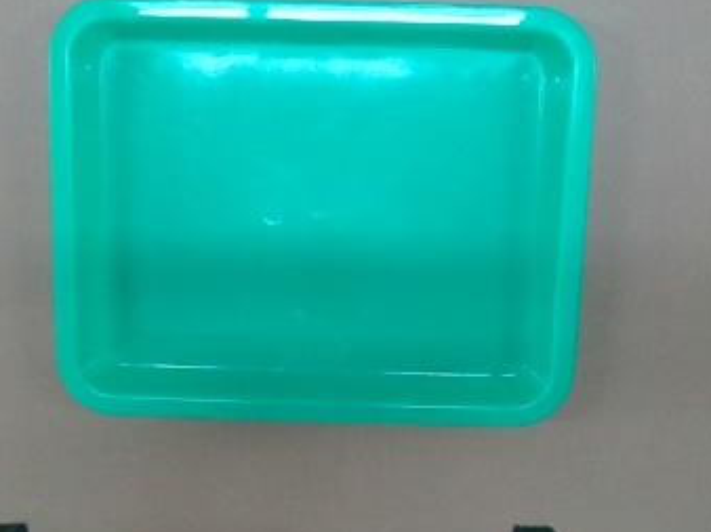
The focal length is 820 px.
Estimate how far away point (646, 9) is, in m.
0.51
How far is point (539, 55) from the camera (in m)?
0.51
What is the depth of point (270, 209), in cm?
53.2
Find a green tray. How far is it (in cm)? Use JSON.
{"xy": [320, 198], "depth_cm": 53.1}
